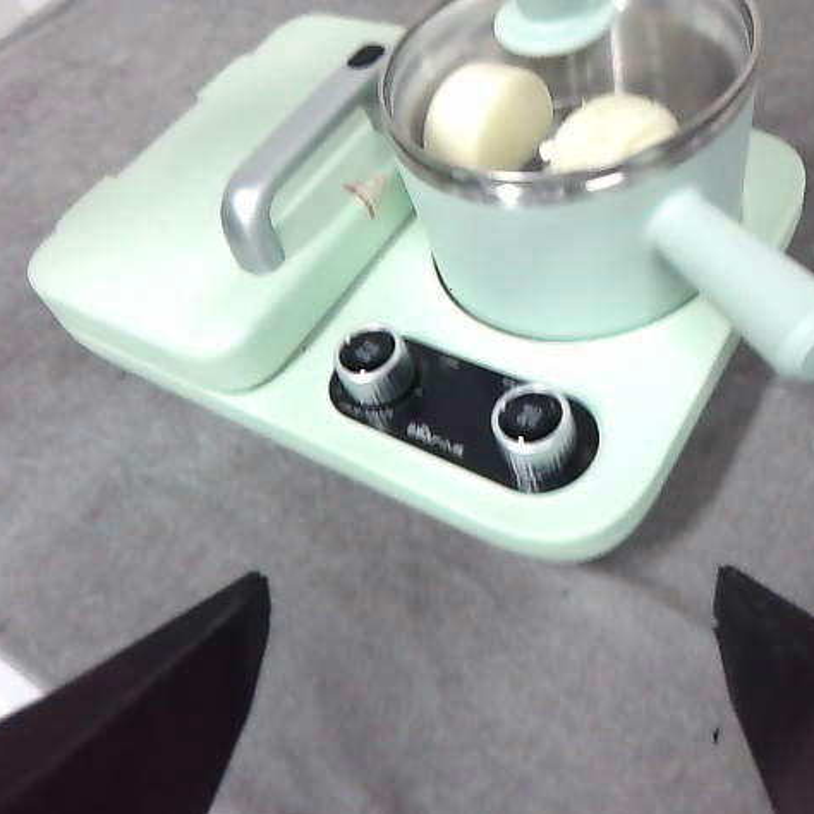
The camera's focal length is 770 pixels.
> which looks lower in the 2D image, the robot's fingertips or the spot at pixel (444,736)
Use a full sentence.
The spot at pixel (444,736) is lower in the 2D image.
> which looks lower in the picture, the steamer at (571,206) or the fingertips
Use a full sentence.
In the picture, the fingertips appear lower than the steamer at (571,206).
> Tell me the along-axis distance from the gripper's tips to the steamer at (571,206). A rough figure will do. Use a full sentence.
Ignoring sideways offset, the steamer at (571,206) is ahead of the fingertips along the gripper's axis by 19 centimetres.
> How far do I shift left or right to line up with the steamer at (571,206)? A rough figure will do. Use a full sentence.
I need to move sideways to line up with the steamer at (571,206), and the move is 3 centimetres right.
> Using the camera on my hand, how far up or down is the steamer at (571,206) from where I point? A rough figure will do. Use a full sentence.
The vertical component of the steamer at (571,206)'s offset from the gripper axis, in the wrist image, is 4 centimetres up.
